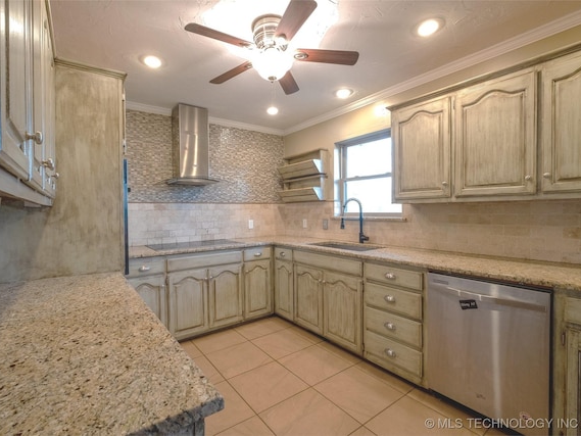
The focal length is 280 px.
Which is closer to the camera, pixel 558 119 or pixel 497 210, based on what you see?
pixel 558 119

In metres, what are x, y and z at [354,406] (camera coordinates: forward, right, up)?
(1.84, 0.41, -1.22)

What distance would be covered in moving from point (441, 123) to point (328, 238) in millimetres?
1766

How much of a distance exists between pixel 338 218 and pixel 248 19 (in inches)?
87.2

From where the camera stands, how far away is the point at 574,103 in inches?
62.8

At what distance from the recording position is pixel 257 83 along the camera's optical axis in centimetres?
260

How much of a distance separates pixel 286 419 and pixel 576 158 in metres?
2.24

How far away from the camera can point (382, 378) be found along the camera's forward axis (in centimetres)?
215

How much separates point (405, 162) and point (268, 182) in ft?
6.95

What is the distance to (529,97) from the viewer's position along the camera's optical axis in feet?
5.73

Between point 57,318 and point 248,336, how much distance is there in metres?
2.05

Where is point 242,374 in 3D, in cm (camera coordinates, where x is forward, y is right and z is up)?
(220, -38, -122)

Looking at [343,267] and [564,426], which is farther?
[343,267]

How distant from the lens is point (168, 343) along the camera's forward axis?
0.82m

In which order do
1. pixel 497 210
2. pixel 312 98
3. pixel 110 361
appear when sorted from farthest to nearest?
pixel 312 98 → pixel 497 210 → pixel 110 361

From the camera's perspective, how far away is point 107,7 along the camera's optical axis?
63.4 inches

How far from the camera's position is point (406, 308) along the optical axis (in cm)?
204

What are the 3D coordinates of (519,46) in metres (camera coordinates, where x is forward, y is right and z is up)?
(2.01, 1.60, 1.20)

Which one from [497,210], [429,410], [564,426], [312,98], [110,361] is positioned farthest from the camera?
[312,98]

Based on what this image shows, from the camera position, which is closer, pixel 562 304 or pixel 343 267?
pixel 562 304

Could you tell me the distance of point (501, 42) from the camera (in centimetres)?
204

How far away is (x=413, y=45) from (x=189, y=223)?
2816mm

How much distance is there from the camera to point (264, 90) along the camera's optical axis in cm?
275
